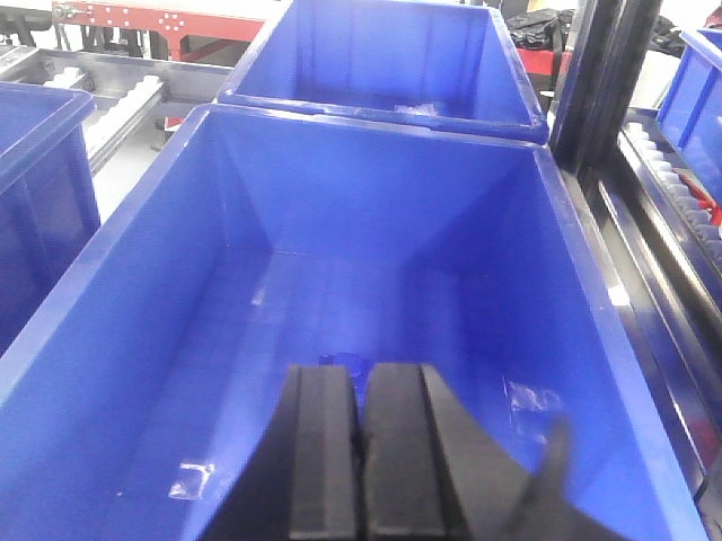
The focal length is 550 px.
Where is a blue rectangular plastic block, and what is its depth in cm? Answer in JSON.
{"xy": [437, 67], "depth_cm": 101.2}
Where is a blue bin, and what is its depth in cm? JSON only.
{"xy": [49, 211], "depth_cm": 52.4}
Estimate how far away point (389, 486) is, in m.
0.080
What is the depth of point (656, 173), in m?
0.887
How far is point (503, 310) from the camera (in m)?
0.567
